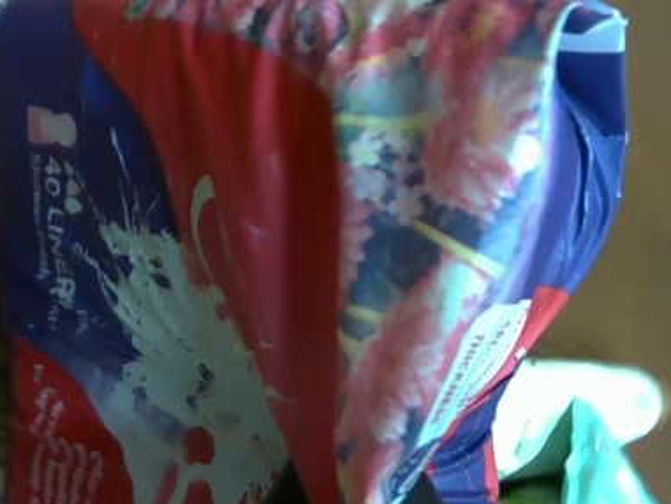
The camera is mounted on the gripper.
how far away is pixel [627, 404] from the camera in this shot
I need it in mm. 328
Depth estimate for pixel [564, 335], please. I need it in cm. 37.6
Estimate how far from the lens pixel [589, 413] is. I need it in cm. 28.8
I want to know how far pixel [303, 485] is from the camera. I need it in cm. 7.3
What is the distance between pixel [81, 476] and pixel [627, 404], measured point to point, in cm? 30.4
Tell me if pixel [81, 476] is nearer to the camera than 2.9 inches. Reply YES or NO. NO.
